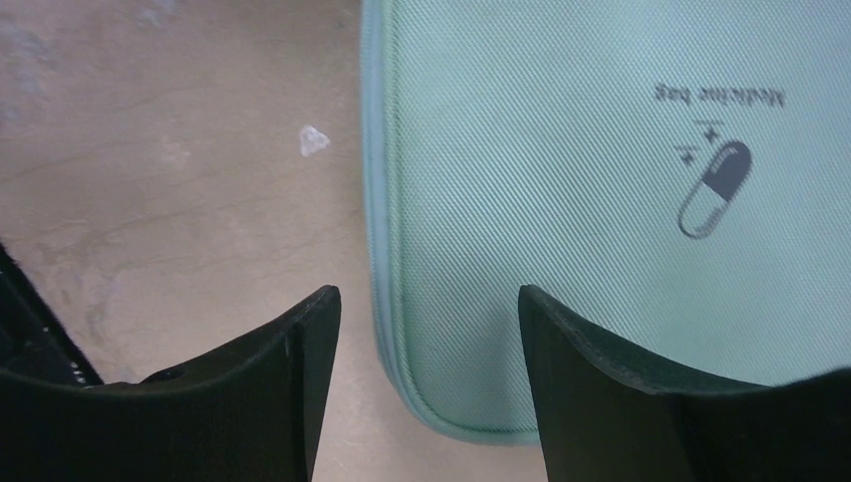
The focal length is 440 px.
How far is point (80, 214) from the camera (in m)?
0.24
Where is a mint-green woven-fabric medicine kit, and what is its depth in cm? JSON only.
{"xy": [607, 140], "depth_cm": 15.9}
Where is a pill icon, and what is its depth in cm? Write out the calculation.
Location: (704, 206)
Endpoints: (686, 235), (744, 144)
Size in pixels = sqrt((744 - 686)**2 + (235 - 144)**2) = 108 px
True size ~ 4.1 cm
Depth = focal length * true size / size in pixels = 440 * 4.1 / 108 = 16.7 cm
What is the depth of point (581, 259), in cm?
16.2
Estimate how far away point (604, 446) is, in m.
0.08
